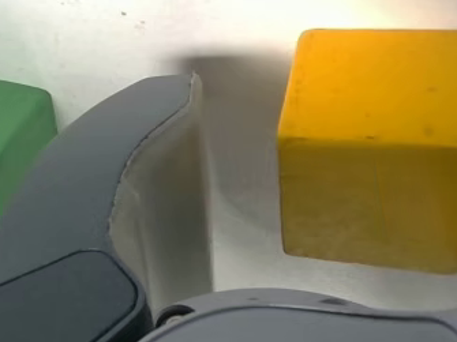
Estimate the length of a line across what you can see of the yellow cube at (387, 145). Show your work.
Real size ≈ 5.4 cm
Endpoints: (387, 30), (387, 266)
Size in pixels = 266 − 30 = 236 px
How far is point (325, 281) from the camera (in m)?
0.196
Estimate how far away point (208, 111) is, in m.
0.160
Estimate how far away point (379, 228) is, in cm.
11.0
